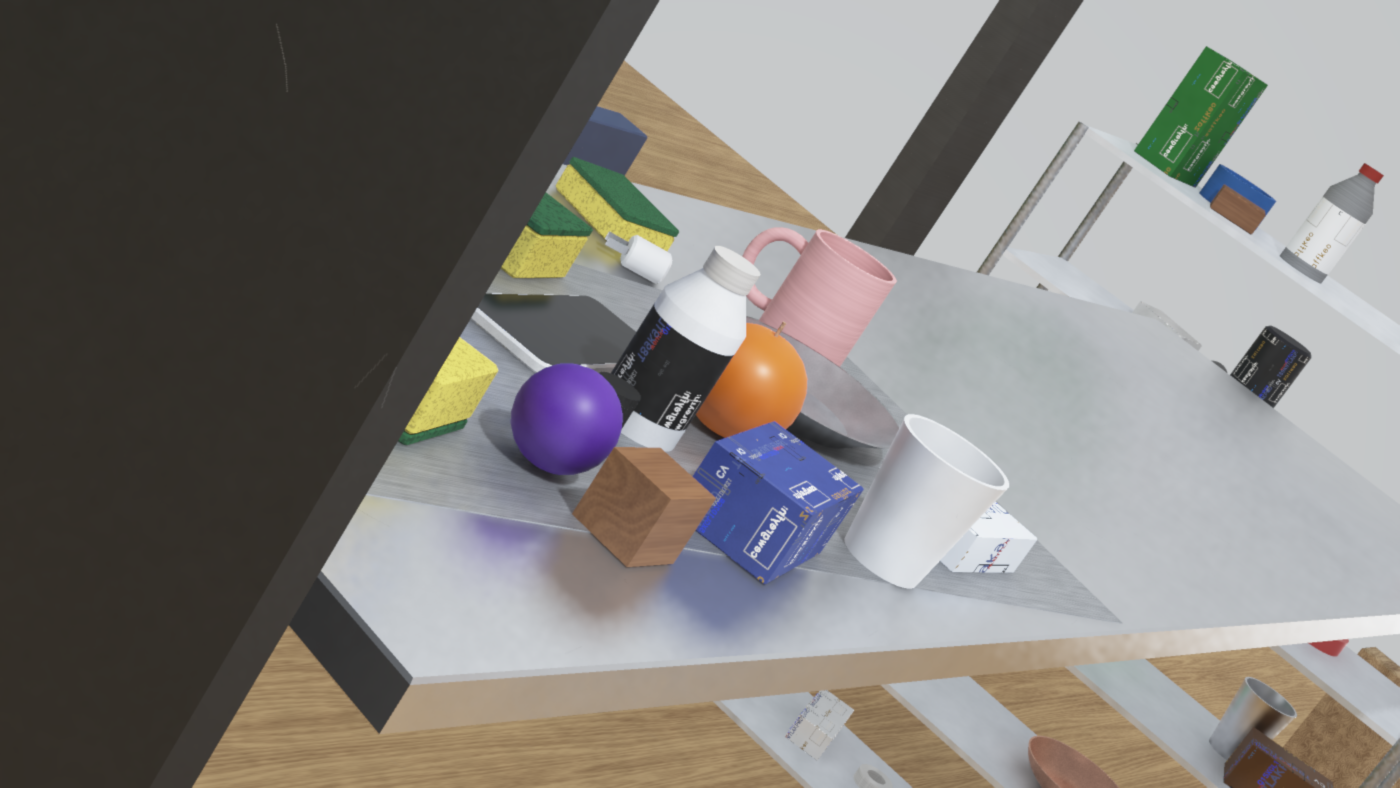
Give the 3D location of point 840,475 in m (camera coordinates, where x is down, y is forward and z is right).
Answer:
(0.046, 1.127, 0.079)

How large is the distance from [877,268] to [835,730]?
1673 mm

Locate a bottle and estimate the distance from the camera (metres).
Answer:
(685, 347), 1.118 metres

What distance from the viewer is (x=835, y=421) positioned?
1.375m

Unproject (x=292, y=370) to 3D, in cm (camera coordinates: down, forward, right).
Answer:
(-0.8, 65.9, -13.4)

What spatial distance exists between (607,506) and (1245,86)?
1988mm

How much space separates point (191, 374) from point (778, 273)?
1.017 meters

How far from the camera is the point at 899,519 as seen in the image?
1.154m

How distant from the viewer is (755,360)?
1192 millimetres

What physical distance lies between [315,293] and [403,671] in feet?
0.617

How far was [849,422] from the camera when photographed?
1382 mm

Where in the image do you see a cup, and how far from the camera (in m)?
(922,501), 1.146 m

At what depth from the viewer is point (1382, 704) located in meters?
2.629

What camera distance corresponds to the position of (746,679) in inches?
38.71

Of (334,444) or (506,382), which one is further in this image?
(506,382)

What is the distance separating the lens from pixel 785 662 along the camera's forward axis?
39.45 inches

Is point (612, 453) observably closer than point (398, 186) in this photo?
No

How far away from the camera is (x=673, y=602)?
977 millimetres

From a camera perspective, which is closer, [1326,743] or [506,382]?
[506,382]
